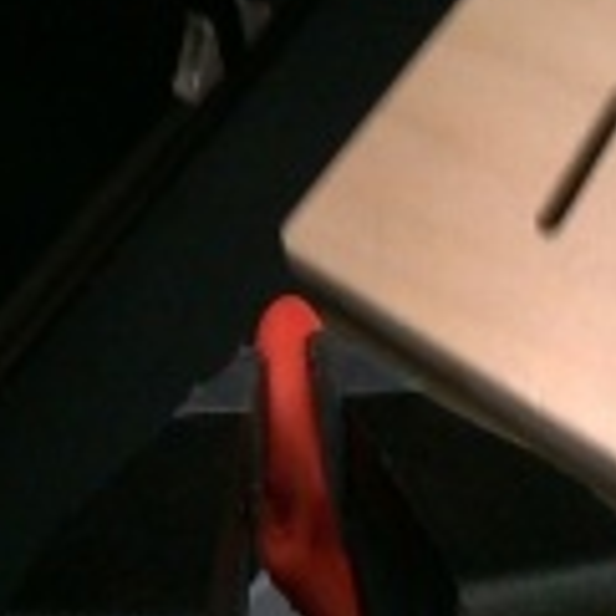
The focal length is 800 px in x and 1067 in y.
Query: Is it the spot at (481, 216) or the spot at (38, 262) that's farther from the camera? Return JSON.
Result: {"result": "spot at (38, 262)"}
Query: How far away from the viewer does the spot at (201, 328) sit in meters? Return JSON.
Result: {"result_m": 0.417}
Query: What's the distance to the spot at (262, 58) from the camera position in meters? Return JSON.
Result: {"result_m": 0.520}
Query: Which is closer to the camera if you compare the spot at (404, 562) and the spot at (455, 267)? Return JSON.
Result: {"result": "spot at (404, 562)"}
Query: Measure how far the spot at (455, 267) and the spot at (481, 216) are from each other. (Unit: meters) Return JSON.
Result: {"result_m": 0.018}
